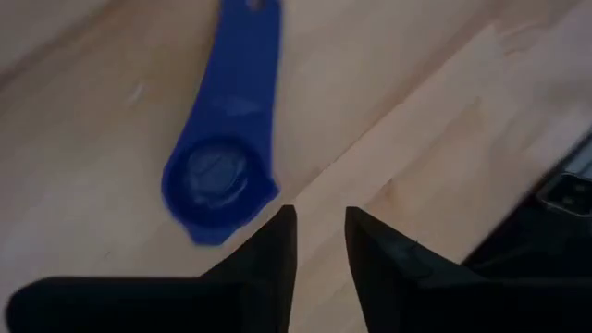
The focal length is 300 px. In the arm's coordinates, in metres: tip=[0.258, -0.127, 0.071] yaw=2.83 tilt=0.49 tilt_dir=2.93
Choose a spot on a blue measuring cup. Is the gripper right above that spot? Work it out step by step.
Blue measuring cup: at (222, 158)
Spot straight below the gripper: (257, 169)
Gap right in the image ≈ -0.019 m
Gap up in the image ≈ 0.009 m
Image right, in the arm's axes = (cos(yaw), sin(yaw)) = (cos(2.83), sin(2.83)) = (-0.952, 0.307)
Image up, in the arm's axes = (-sin(yaw), cos(yaw)) = (-0.307, -0.952)
Move = gap right × image right + gap up × image up = -0.019 × (-0.952, 0.307) + 0.009 × (-0.307, -0.952) = (0.015, -0.014) m
New position = tip + move = (0.258, -0.127) + (0.015, -0.014) = (0.273, -0.141) m
Distance to move = √(0.015² + (-0.014)²) = 0.021 m
Lined up (within 0.02 m)? 0.021 ≥ 0.02, so no
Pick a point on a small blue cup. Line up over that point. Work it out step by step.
Small blue cup: at (218, 181)
Spot straight below the gripper: (257, 169)
Gap right in the image ≈ -0.022 m
Gap up in the image ≈ -0.004 m
Image right, in the arm's axes = (cos(yaw), sin(yaw)) = (cos(2.83), sin(2.83)) = (-0.952, 0.307)
Image up, in the arm's axes = (-sin(yaw), cos(yaw)) = (-0.307, -0.952)
Move = gap right × image right + gap up × image up = -0.022 × (-0.952, 0.307) + (-0.004) × (-0.307, -0.952) = (0.022, -0.003) m
New position = tip + move = (0.258, -0.127) + (0.022, -0.003) = (0.280, -0.130) m
Distance to move = √(0.022² + (-0.003)²) = 0.022 m
Lined up to begin with (within 0.02 m)? 0.022 ≥ 0.02, so no
